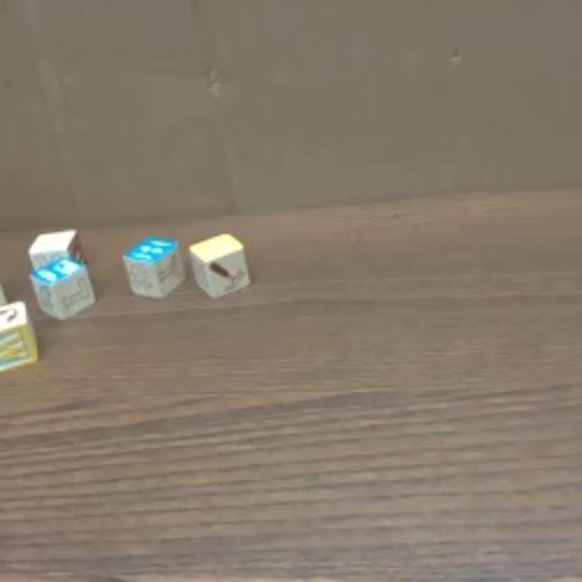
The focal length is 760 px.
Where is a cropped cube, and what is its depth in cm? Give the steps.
Position in the image: (154, 260)
Edge pixels: (145, 239), (164, 296)
Span in pixels = sqrt((164 - 145)^2 + (296 - 239)^2) = 60 px
Actual span: about 4.3 cm
Distance from the camera = focal length * actual span / span in pixels = 760 * 4.3 / 60 = 54.5 cm
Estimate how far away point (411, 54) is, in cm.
58.3
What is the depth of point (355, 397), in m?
0.404
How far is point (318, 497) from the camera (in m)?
0.342
